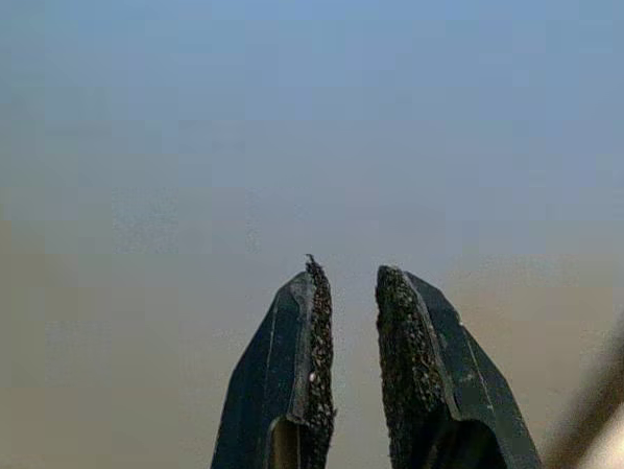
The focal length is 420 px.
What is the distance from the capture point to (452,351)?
0.256 ft

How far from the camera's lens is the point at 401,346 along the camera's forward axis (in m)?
0.084

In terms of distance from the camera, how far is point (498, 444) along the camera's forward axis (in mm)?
65

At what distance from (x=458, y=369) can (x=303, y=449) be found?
0.030 metres

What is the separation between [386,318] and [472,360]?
0.024m

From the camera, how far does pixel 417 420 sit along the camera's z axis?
0.072m

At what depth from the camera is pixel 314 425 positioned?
6.9 centimetres

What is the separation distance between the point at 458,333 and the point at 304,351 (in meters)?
0.031

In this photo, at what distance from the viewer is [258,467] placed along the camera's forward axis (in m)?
0.065

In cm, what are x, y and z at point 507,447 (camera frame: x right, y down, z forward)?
(3.0, 3.2, 6.5)

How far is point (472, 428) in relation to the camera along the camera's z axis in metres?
0.068

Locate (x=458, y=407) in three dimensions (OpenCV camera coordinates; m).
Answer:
(0.023, 0.028, 0.068)

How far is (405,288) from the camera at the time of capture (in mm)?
94

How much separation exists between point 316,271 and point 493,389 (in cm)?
4.7

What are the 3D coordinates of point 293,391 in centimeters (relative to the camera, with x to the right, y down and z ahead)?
(-0.3, 2.6, 7.1)

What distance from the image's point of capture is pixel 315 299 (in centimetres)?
9.1
